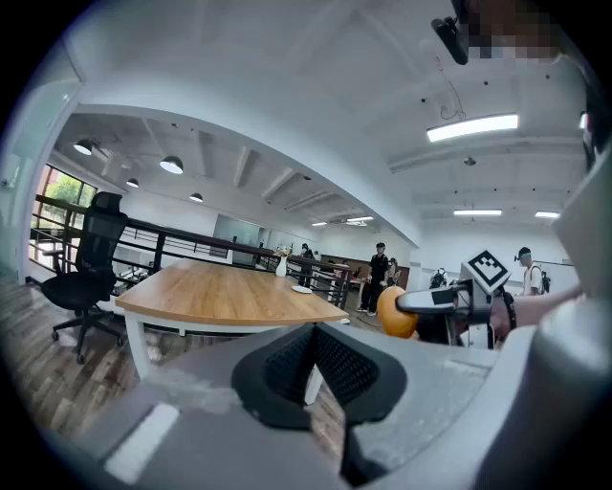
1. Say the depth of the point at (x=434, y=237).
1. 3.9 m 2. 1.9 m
1
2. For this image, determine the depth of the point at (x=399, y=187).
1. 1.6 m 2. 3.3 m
2
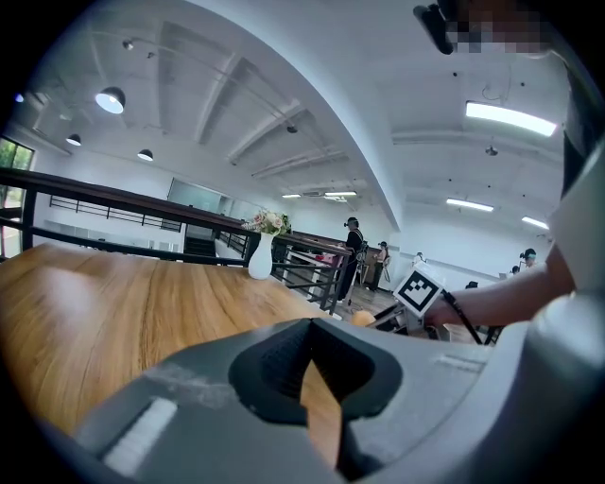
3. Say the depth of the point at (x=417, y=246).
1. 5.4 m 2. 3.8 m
2
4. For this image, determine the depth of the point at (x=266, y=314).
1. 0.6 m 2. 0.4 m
2
